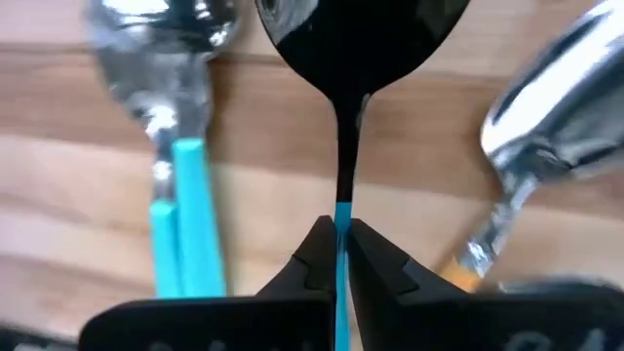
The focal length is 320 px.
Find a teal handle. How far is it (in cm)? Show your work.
Location: (198, 233)
Edge pixels: (178, 219), (214, 216)
Size in the image = √((214 - 178)² + (219 - 216)²) = 36 px
Actual size ≈ 1.3 cm
Distance from the camera = focal length × actual size / size in the image = 320 × 1.3 / 36 = 11.6 cm
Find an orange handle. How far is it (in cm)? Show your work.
Location: (460, 276)
Edge pixels: (445, 265), (477, 287)
Size in the image = √((477 - 445)² + (287 - 265)²) = 39 px
Actual size ≈ 1.5 cm
Distance from the camera = focal length × actual size / size in the image = 320 × 1.5 / 39 = 12.3 cm
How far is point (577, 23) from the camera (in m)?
0.078
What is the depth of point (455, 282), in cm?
12.6
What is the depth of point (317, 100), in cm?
10.3
